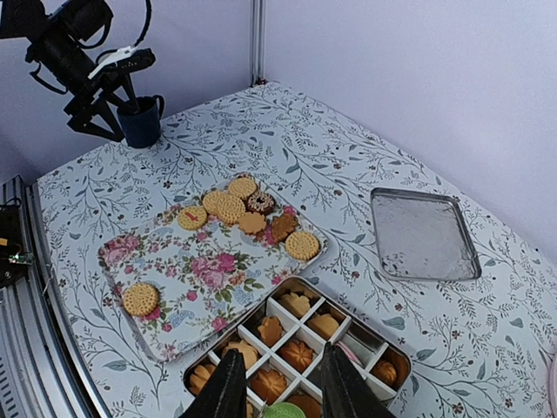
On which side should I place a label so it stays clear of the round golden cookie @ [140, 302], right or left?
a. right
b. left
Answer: a
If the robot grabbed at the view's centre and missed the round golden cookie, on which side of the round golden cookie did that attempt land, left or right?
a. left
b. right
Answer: b
